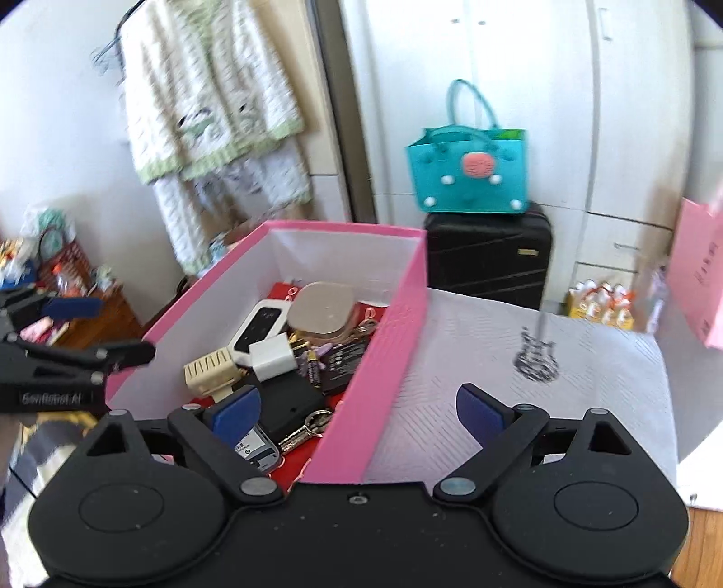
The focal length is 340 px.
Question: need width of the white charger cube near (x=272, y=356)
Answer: 4.1 centimeters.

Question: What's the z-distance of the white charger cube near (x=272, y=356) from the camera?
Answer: 30.1 centimeters.

